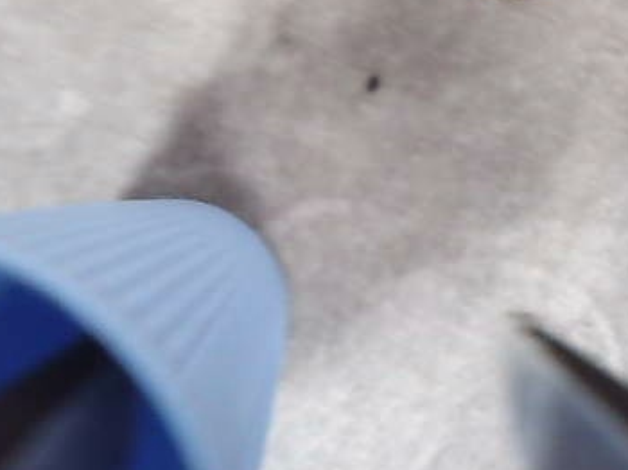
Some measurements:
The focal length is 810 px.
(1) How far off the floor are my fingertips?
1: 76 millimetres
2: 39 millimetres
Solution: 1: 76 millimetres
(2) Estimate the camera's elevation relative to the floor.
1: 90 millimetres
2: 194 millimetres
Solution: 2: 194 millimetres
